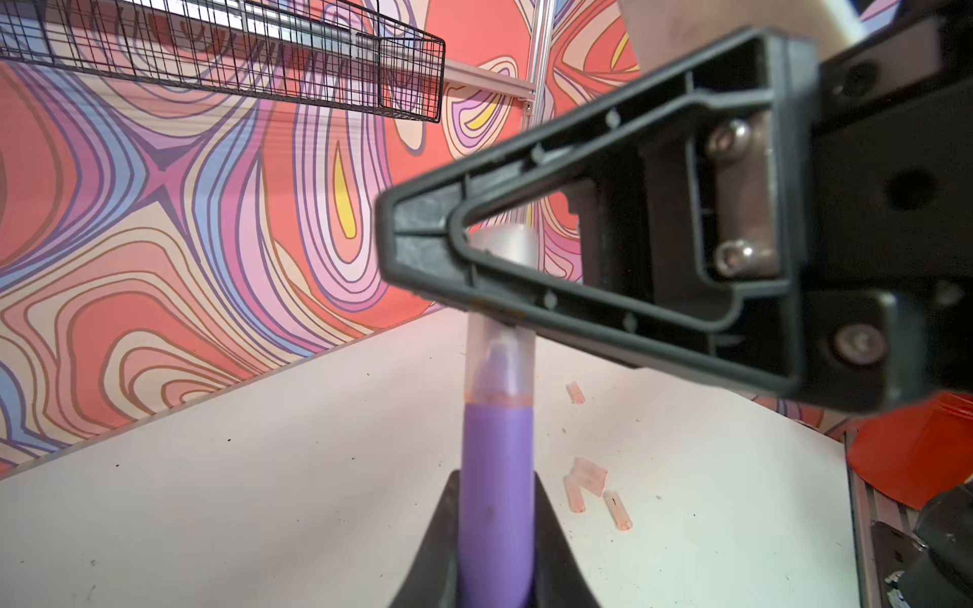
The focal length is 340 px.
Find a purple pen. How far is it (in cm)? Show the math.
Pixel: (494, 474)
Edge pixels: (462, 460), (533, 461)
Span in the image = √((533 - 462)² + (461 - 460)²) = 71 px
True span ≈ 1.4 cm
Depth = focal length · true span / span in the image = 340 · 1.4 / 71 = 6.7 cm
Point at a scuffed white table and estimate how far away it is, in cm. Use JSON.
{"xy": [264, 500], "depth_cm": 36.9}
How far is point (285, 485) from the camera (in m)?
0.386
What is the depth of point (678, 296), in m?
0.076
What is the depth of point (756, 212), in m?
0.069
